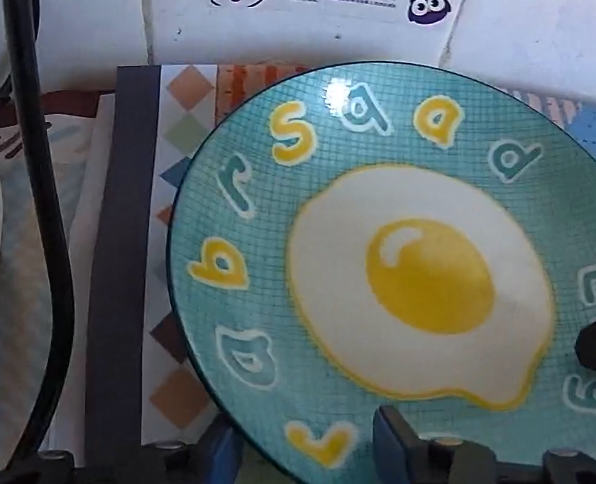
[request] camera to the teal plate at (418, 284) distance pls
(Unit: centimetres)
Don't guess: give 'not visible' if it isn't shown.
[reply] 20.4 cm.
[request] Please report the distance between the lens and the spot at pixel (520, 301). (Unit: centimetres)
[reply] 20.5 cm.
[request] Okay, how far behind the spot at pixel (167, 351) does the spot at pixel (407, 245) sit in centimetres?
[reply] 3.3 cm.
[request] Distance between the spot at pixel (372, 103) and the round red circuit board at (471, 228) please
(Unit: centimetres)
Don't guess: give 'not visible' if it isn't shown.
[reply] not visible
